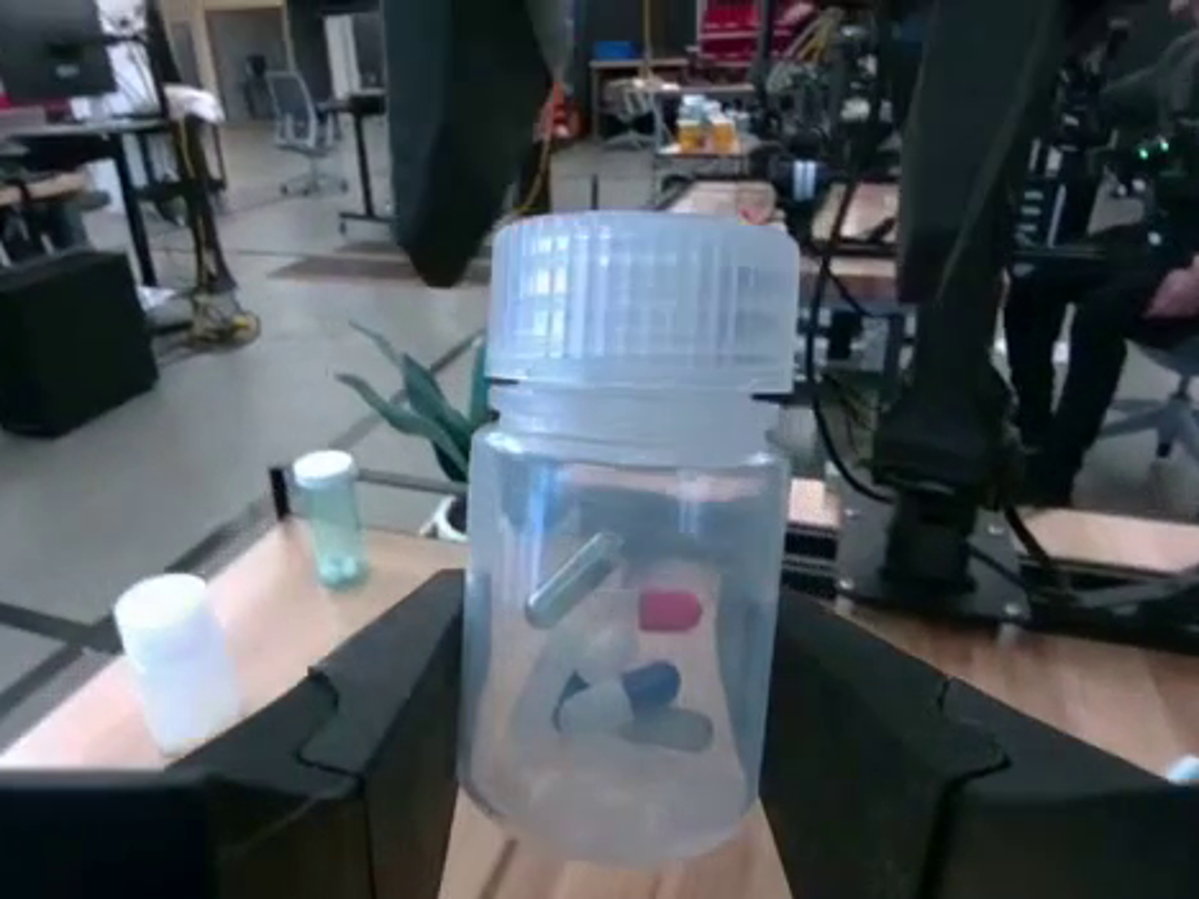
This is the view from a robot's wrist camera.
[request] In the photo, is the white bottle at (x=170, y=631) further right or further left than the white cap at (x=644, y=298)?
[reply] Left
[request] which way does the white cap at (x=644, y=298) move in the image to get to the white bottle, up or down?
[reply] Down
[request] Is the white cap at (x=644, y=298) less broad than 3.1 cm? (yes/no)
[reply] Yes
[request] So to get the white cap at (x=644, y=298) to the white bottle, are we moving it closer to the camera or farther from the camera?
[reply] Farther
